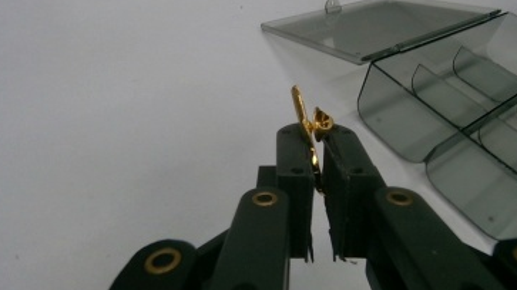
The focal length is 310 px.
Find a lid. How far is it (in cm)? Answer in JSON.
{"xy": [362, 30], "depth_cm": 30.7}
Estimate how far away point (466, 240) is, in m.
0.17
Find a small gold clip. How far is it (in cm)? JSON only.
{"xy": [316, 128], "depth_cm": 10.7}
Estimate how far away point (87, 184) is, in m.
0.16
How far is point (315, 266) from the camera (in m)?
0.15
